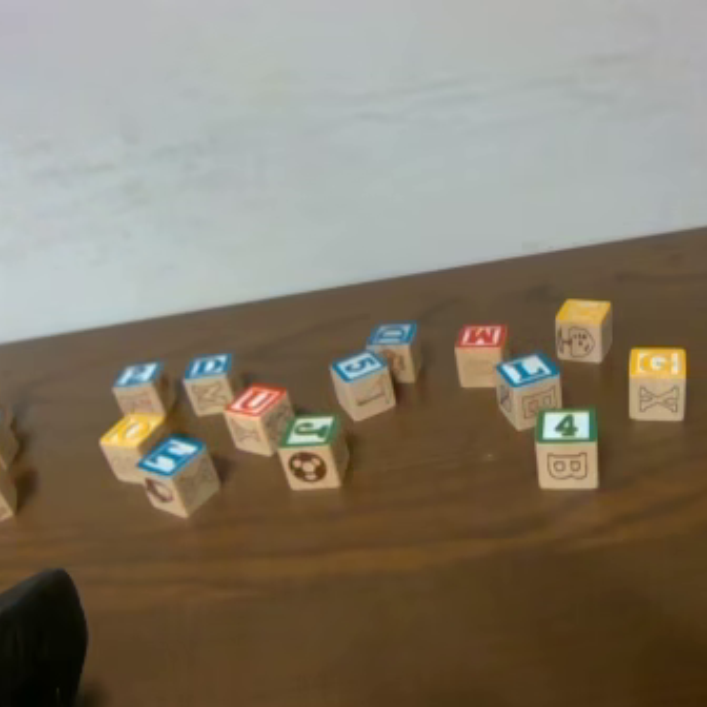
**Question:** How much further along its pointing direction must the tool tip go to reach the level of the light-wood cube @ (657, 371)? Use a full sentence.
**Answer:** Only counting the approach direction, the light-wood cube @ (657, 371) is forward of the fingertip plane by 27.1cm.

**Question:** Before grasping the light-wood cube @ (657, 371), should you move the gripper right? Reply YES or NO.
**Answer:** YES

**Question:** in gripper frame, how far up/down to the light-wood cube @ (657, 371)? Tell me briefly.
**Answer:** It's 8.2cm down in the gripper's frame.

